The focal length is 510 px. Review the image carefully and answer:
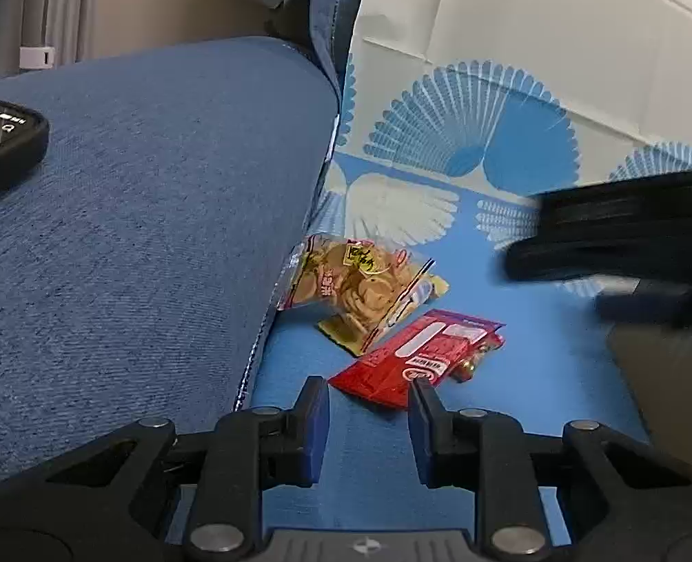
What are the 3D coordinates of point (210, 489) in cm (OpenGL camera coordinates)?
(-2.1, -3.2, -7.3)

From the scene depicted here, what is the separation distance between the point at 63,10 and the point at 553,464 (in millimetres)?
900

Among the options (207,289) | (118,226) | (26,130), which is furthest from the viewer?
(207,289)

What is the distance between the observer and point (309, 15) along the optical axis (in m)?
0.54

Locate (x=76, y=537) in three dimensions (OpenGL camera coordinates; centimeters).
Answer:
(-3.8, -3.5, -5.7)

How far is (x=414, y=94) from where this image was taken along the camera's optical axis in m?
0.58

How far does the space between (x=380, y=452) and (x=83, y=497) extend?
0.774ft

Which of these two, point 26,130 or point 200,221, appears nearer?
point 26,130

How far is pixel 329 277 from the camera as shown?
0.34 meters

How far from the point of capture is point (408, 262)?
36.9 cm

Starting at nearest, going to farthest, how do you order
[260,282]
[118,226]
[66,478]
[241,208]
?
1. [66,478]
2. [118,226]
3. [241,208]
4. [260,282]

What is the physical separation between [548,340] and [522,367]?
0.06m

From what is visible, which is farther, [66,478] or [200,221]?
[200,221]

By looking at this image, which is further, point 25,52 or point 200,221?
point 25,52

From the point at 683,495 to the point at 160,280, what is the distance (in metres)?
0.14

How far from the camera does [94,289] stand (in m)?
0.12

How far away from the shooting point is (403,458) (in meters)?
0.28

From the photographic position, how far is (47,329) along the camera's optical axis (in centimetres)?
10.1

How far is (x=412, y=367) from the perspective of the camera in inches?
12.86

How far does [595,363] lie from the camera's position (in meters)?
0.41

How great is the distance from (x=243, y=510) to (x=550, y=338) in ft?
1.36

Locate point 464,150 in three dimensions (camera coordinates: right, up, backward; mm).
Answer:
(145, 160, -602)

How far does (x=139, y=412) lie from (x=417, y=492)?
0.19 m
